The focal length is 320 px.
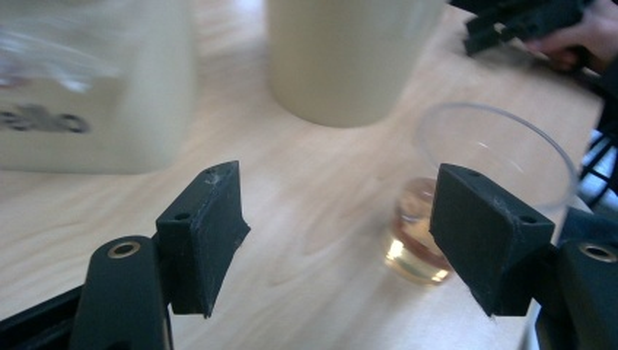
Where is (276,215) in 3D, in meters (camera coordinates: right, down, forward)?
(-0.023, 0.027, 0.220)

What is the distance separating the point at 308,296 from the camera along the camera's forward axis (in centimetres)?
18.4

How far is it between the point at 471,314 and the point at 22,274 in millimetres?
258

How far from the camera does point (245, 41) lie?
0.380 m

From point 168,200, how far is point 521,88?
1.302ft

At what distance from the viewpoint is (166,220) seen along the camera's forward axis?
6.9 cm

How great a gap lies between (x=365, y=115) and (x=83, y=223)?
228 mm

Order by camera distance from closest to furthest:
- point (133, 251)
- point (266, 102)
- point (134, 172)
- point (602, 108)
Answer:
1. point (133, 251)
2. point (134, 172)
3. point (266, 102)
4. point (602, 108)

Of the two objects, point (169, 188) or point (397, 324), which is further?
point (169, 188)

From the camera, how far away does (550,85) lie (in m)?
0.381

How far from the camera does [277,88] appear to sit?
295mm

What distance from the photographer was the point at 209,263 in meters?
0.076

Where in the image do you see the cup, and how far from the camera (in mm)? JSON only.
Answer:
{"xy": [419, 232], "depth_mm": 191}

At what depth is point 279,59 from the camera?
27.2 centimetres

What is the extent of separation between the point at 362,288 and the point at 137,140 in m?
0.172

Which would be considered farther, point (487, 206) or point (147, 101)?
point (147, 101)

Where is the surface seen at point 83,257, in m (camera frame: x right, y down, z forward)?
(-0.134, 0.049, 0.186)

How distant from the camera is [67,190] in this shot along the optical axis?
216 millimetres
